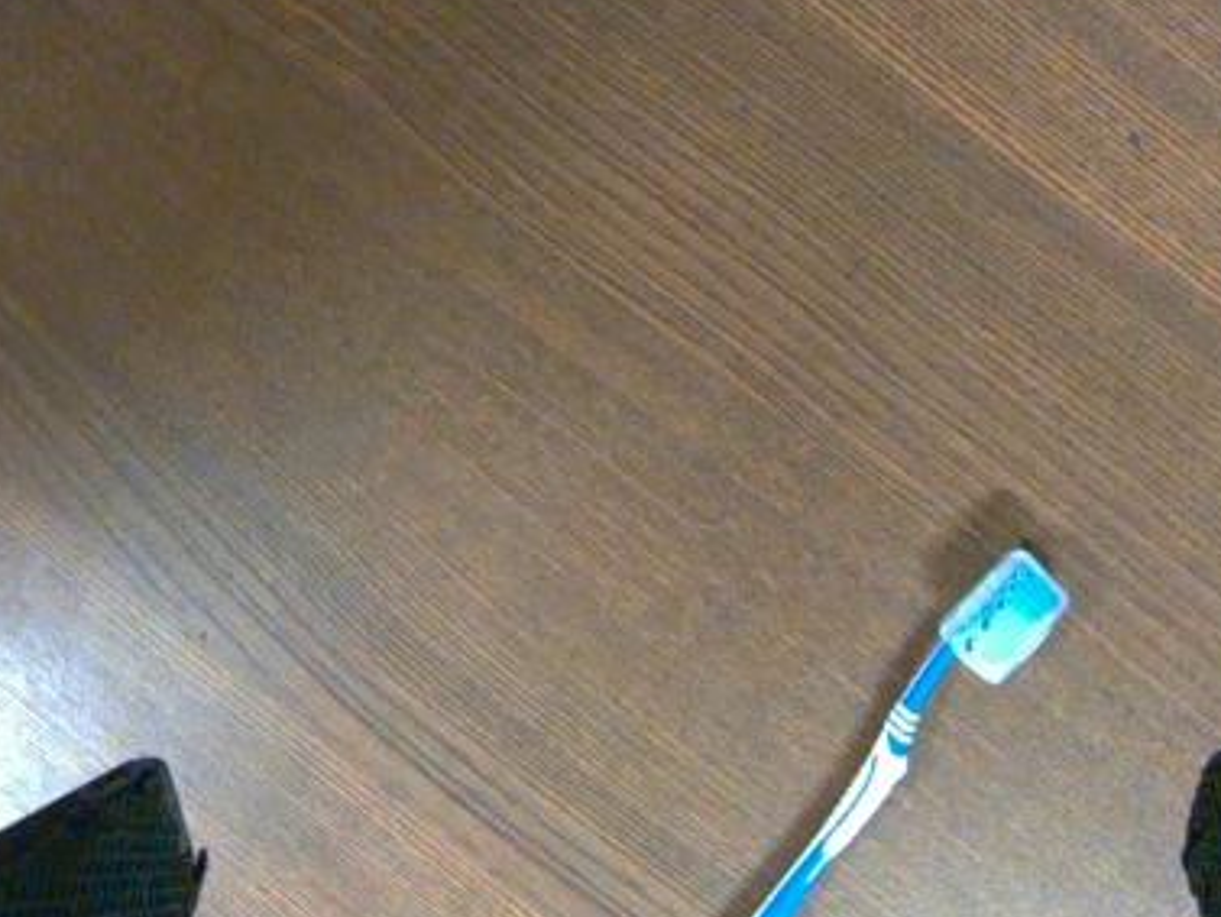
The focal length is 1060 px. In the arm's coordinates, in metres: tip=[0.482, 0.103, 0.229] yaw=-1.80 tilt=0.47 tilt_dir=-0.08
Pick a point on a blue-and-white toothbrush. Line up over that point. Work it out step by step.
Blue-and-white toothbrush: at (999, 626)
Spot straight below the gripper: (753, 554)
Error right in the image ~ 0.074 m
Error up in the image ~ -0.019 m
Image right, in the arm's axes = (cos(yaw), sin(yaw)) = (cos(-1.80), sin(-1.80)) = (-0.227, -0.974)
Image up, in the arm's axes = (-sin(yaw), cos(yaw)) = (0.974, -0.227)
Move = error right * image right + error up * image up = 0.074 * (-0.227, -0.974) + (-0.019) * (0.974, -0.227) = (-0.035, -0.068) m
New position = tip + move = (0.482, 0.103) + (-0.035, -0.068) = (0.447, 0.035) m
Distance to move = sqrt((-0.035)**2 + (-0.068)**2) = 0.076 m
Lined up to begin with (within 0.02 m)? 0.076 >= 0.02, so no
